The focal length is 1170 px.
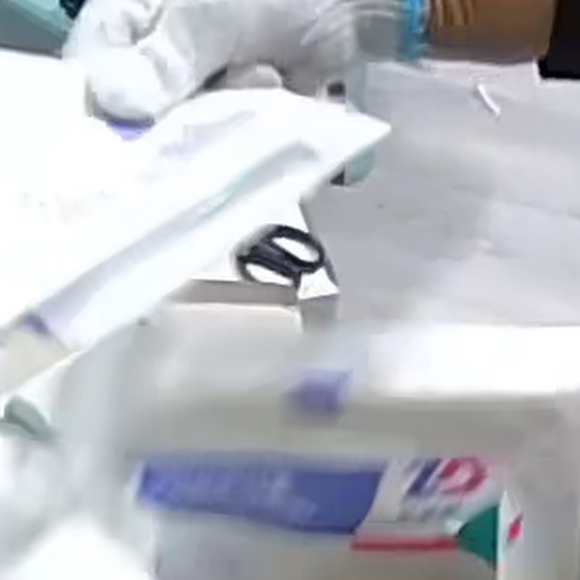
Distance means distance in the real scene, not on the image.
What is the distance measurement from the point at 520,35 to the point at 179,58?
0.134 m

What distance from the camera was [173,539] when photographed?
28.2 centimetres

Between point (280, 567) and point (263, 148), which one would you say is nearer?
point (280, 567)

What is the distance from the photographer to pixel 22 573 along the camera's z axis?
26.7 centimetres

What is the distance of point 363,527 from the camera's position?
277 millimetres

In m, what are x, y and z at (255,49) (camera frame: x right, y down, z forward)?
(-0.013, -0.089, 0.443)

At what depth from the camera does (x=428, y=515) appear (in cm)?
27.5

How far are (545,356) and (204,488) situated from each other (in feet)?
0.279

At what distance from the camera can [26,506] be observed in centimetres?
28.3

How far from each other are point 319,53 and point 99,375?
22.9 centimetres

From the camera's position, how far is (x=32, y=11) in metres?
1.195

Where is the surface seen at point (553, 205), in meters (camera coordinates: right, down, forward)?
(0.363, -0.114, 1.659)

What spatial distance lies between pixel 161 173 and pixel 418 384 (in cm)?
13.4

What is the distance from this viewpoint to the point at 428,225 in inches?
65.25

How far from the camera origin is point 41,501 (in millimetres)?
284

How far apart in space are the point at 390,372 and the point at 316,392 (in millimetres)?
17

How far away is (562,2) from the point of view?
0.462 m

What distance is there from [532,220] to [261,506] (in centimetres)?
130.7

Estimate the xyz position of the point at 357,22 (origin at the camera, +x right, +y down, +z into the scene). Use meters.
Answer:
(0.025, -0.102, 0.462)
